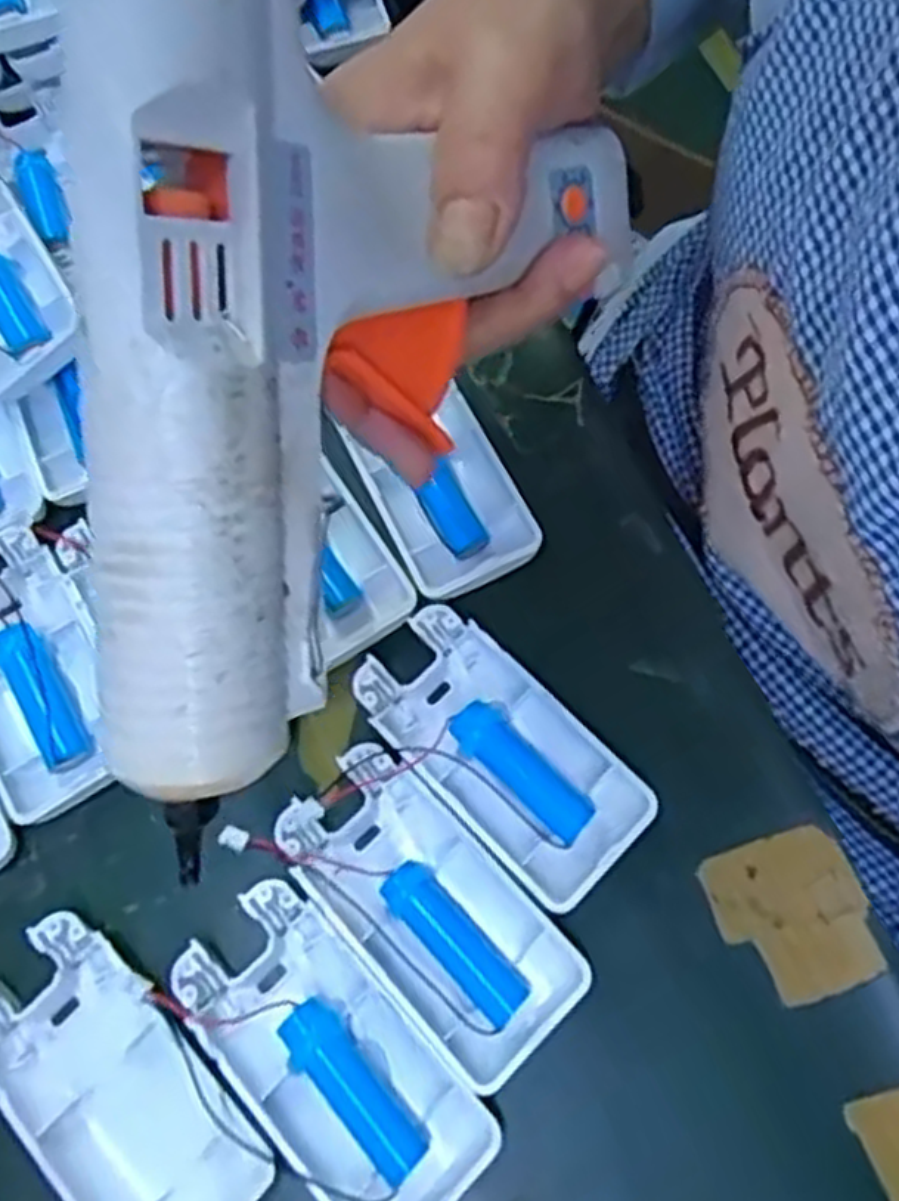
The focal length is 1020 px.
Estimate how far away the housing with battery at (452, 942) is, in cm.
29.7
